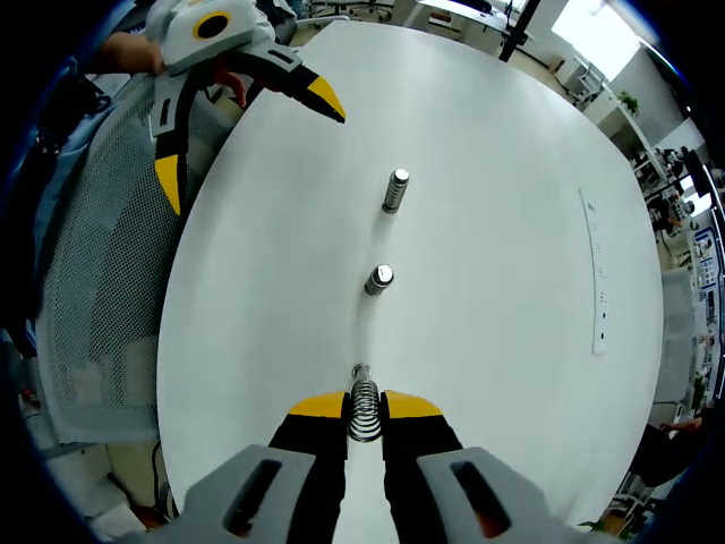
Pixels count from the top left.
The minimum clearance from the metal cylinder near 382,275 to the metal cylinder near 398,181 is 2.6 inches.
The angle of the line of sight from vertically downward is 14 degrees.
